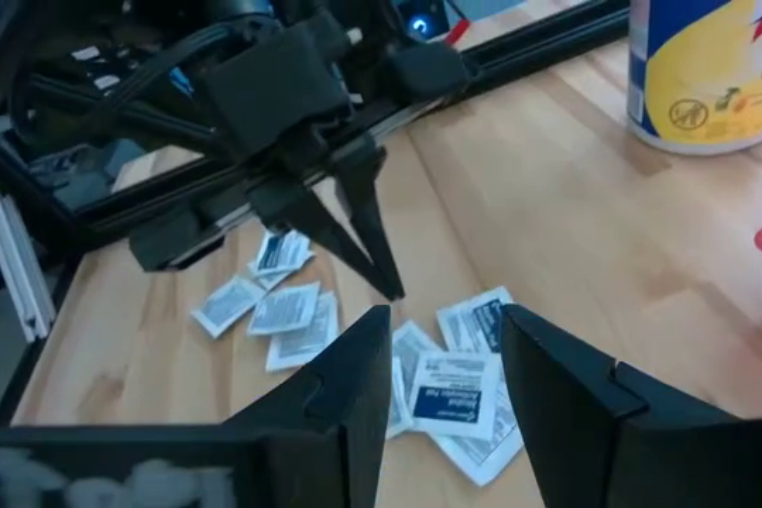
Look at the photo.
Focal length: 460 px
[request] How far is the plain white packet @ 469,319 in front of your fingers, counting only the gripper's forward direction in centimeters?
[reply] Close to 16.6 cm.
[request] How far is the narrow white packet @ 284,311 in front of your fingers, counting only the gripper's forward direction in centimeters?
[reply] Close to 21.0 cm.
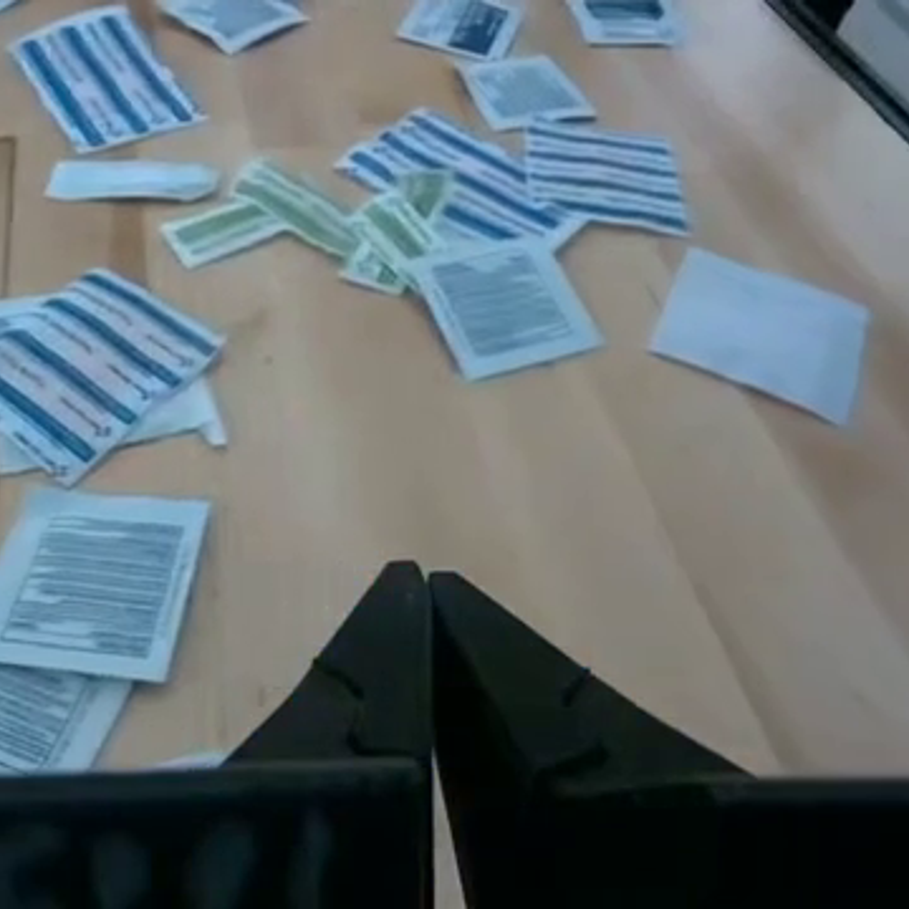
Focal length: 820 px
[request] How far is the striped packet @ 114,97 in front of your fingers, counting only the gripper's forward direction in centimeters?
[reply] Close to 25.5 cm.
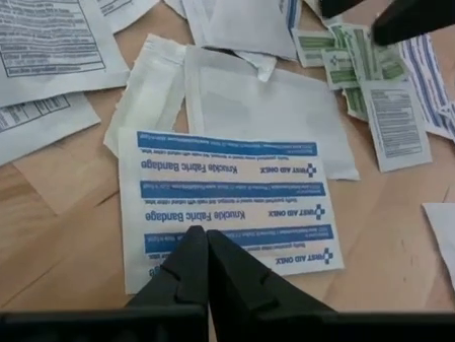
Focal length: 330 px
[request] How far is the white paper packet @ 49,55 in front of your fingers, counting only the gripper's forward direction in centimeters?
[reply] Close to 2.1 cm.
